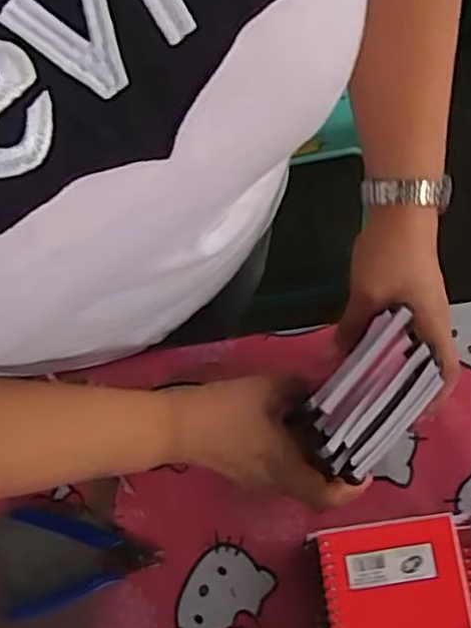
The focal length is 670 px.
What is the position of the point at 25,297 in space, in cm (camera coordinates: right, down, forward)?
(-7.6, -0.5, 25.5)

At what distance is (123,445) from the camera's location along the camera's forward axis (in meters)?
0.43

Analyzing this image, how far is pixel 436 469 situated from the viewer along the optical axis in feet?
1.75

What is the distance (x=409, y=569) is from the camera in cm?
37.4

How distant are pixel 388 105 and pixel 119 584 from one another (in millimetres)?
401

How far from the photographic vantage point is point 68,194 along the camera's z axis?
23.0cm

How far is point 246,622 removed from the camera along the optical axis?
507 millimetres

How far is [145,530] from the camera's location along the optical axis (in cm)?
52.9

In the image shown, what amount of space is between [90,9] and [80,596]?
0.45 metres

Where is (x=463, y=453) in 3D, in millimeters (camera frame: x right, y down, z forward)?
(190, 117, 536)

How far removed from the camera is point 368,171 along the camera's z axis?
0.45m

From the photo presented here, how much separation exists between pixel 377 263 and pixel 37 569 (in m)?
0.35

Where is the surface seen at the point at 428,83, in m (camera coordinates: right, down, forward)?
(0.121, -0.141, 0.420)

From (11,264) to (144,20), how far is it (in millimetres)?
89

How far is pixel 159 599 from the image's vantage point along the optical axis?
514 mm

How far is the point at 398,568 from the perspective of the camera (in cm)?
37.5

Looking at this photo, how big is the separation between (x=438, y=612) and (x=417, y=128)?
0.29 metres

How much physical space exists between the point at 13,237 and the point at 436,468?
1.374ft
